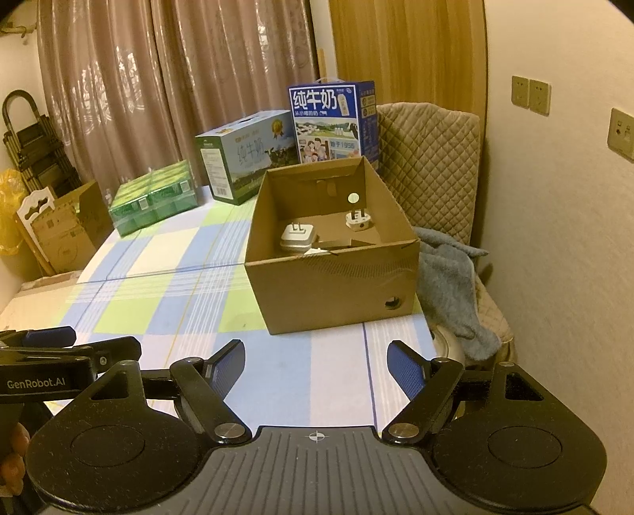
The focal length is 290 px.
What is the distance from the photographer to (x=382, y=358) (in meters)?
0.369

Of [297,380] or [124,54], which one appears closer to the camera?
[297,380]

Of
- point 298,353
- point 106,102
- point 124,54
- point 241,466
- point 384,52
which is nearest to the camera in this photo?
point 241,466

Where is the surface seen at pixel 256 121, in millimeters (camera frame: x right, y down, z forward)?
(-161, -424, 731)

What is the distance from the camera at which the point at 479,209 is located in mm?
987

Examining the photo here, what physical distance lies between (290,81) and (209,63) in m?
0.492

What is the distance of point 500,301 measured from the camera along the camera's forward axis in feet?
3.022

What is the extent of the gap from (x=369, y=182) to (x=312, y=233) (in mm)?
160

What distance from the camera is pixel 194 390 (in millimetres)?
73

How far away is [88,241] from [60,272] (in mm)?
335

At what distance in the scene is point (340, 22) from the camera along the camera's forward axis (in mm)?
609

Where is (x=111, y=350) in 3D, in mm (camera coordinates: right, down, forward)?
(-127, 47, 148)

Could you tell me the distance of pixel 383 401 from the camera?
323 mm

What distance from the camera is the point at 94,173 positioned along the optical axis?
158.0cm

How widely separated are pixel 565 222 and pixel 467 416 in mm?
778

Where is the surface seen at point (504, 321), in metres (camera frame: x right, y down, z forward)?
(0.560, 0.140, 0.745)

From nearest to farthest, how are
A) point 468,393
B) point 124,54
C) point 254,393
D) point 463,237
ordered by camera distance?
point 468,393 → point 254,393 → point 463,237 → point 124,54

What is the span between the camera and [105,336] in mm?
455

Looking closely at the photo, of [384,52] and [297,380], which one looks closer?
[297,380]

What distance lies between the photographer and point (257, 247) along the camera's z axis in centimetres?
42.6

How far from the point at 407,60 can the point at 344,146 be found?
0.358m

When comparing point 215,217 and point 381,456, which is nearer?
point 381,456

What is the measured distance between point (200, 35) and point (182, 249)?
4.682ft
